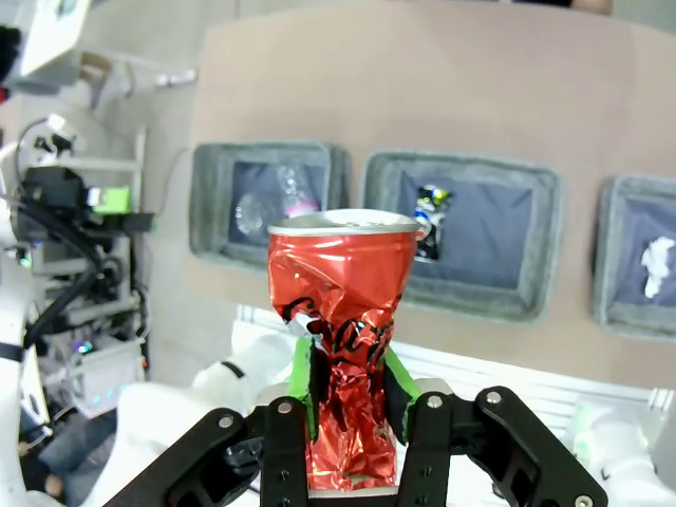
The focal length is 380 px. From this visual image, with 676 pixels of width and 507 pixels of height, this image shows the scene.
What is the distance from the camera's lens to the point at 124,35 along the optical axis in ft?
6.963

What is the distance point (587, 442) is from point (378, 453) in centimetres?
73.8

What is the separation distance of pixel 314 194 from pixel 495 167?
305 mm

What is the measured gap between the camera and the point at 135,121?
209.6 centimetres

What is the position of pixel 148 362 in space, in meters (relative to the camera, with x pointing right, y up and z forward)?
(-1.240, -0.661, 2.309)

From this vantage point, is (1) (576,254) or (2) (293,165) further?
(2) (293,165)

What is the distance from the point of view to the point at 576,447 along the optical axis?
2.077 ft

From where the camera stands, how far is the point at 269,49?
0.679 m

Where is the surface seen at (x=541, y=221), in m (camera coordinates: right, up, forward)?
(0.307, 0.062, 0.520)

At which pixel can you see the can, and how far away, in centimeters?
(339, 317), 13.0 centimeters

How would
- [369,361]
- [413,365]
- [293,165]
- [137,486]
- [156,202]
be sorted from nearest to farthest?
[137,486], [369,361], [293,165], [413,365], [156,202]

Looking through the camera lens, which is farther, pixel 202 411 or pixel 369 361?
pixel 202 411

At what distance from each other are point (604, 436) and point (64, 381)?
2780 mm

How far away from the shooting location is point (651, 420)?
1.840 ft

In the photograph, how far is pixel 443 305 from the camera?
55.9cm

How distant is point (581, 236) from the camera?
1.656 feet

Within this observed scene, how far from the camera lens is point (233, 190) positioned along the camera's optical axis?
0.741 m

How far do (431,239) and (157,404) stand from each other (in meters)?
0.546
